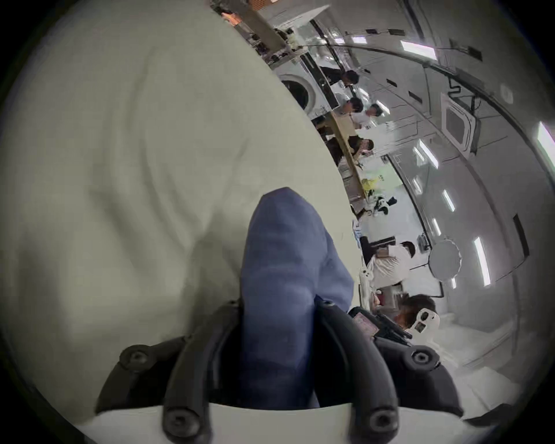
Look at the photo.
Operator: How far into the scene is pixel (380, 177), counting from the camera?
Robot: 4.59 m
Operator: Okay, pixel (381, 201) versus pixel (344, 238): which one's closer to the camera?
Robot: Pixel (344, 238)
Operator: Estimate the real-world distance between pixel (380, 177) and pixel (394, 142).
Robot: 2.38 m
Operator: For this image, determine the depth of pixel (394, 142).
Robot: 5.14 m
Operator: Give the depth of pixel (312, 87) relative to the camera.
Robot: 1.04 m
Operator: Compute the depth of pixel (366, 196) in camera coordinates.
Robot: 2.25 m
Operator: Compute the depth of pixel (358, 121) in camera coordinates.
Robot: 2.18 m
